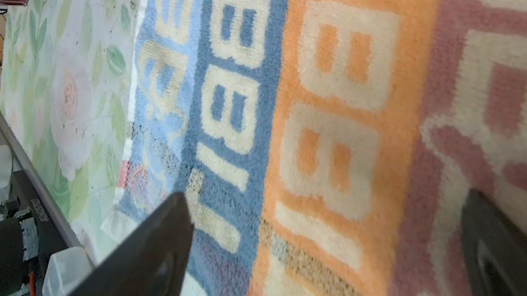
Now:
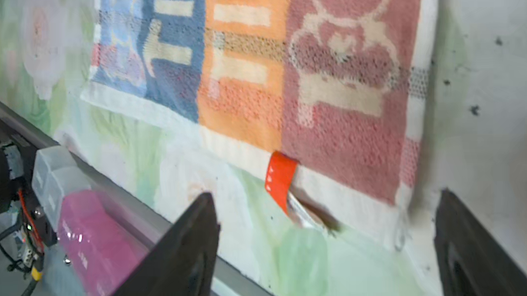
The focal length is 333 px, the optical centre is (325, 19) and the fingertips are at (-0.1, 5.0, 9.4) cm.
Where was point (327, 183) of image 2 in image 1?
out of view
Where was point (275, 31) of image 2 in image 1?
[367, 287]
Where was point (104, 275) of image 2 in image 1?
out of view
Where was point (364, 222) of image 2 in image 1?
out of view
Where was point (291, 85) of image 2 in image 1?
out of view
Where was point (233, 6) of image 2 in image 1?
[304, 216]
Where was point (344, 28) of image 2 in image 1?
out of view
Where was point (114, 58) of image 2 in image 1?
[144, 185]
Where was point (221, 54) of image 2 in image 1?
[281, 269]
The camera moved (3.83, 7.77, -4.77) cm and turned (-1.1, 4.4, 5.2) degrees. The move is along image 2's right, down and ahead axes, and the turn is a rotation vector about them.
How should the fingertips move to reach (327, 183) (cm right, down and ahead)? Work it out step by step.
Same point in image 1: out of view, so can't triangulate
Estimated depth ≈ 15.0 cm
Right of the camera ≈ 0.1 cm
Down from the camera ≈ 6.9 cm
Offset = (right, down, depth) − fingertips = (0.1, 6.9, 15.0) − (-0.1, 5.0, 9.4) = (0.2, 1.9, 5.6) cm
Between the fingers? no
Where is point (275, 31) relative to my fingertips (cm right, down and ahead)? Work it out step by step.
Same point in image 1: (367, 287)
Lens distortion: small
Without the rotation = (367, 287) rotated by (1.1, -4.4, -5.2) degrees = (364, 271)
Disparity in y = 271 − 31 = 240 px
Pixels from centre = 271 − 19 = 252 px
Depth = (focal length × move down − pixels from centre × move ahead) ÷ disparity = (333 × 7.77 − 252 × (-4.77)) ÷ 240 = (2587.41 − (-1202.04)) ÷ 240 = 3789.45 ÷ 240 = 15.8 cm
Right of the camera = (x − centre x) × depth ÷ focal length = (275 − 325) × 15.8 ÷ 333 = -2.4 cm
Down from the camera = (y − centre y) × depth ÷ focal length = (31 − 19) × 15.8 ÷ 333 = 0.6 cm
Offset = (right, down, depth) − fingertips = (-2.4, 0.6, 15.8) − (-0.1, 5.0, 9.4) = (-2.3, -4.4, 6.4) cm
Between the fingers? no
